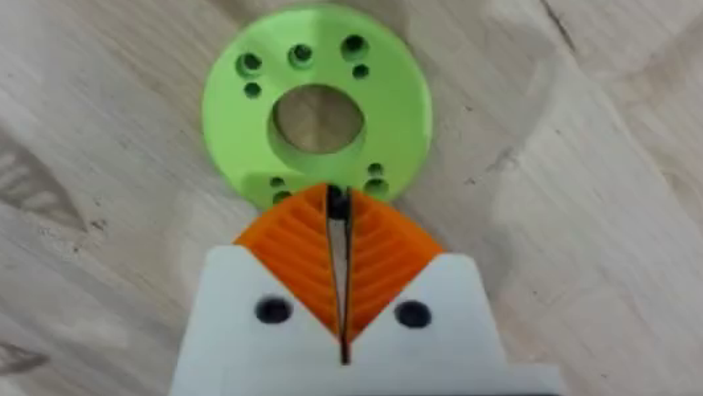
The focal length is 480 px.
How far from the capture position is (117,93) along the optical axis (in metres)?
0.195

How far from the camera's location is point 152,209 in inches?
8.80

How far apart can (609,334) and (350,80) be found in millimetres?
206

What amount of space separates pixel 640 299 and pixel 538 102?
0.426ft

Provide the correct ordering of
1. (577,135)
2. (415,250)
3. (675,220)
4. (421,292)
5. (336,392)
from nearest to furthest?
(336,392) → (421,292) → (415,250) → (577,135) → (675,220)

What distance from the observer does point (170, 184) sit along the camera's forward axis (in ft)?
0.713

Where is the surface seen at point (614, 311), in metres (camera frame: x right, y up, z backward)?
(0.138, -0.060, -0.263)

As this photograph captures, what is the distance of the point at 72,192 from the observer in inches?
8.57

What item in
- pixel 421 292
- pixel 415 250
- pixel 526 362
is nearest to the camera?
pixel 421 292

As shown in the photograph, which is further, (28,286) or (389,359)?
(28,286)

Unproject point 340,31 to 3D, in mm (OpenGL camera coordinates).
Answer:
(-4, 58, -166)

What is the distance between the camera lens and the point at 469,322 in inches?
5.22

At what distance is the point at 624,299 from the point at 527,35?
0.504ft

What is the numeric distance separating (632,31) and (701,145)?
0.213ft

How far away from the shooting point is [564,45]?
0.629 ft

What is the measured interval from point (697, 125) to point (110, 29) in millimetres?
244

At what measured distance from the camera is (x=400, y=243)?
0.170 m

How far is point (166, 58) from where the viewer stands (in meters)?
0.189

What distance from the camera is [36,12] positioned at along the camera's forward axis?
0.584 feet

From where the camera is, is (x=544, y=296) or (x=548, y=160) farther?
(x=544, y=296)

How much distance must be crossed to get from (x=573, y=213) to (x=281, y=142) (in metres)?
0.140

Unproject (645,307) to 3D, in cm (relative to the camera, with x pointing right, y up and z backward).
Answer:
(15.4, -5.8, -26.2)

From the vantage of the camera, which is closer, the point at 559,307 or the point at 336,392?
the point at 336,392
